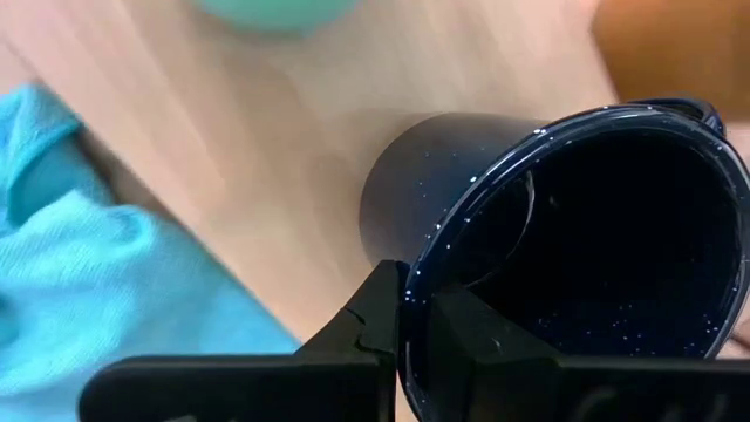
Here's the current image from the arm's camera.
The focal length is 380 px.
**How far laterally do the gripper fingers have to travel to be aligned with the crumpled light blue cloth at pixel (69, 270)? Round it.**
14 cm to the left

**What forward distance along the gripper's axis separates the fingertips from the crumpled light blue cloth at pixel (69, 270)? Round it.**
4 cm

